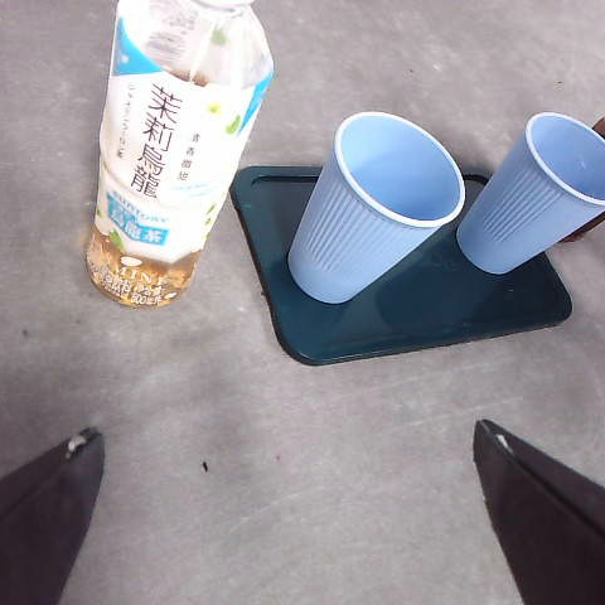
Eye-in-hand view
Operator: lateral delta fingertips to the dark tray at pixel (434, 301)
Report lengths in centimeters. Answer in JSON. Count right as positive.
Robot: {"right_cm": 10.8}
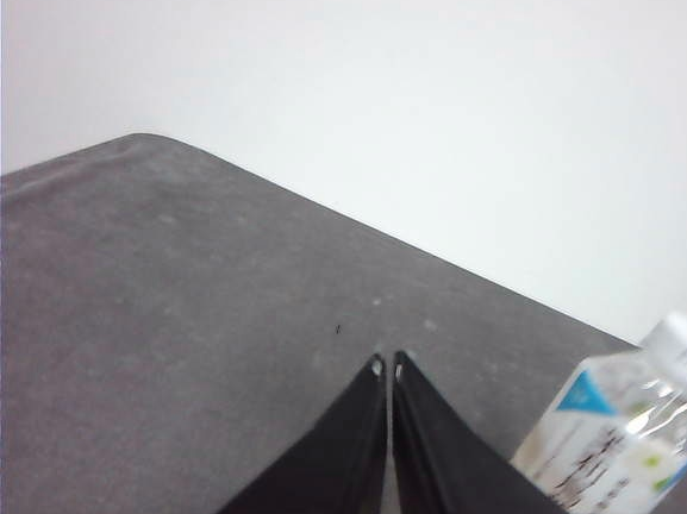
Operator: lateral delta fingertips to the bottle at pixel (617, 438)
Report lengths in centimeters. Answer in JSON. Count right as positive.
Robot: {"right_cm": 9.9}
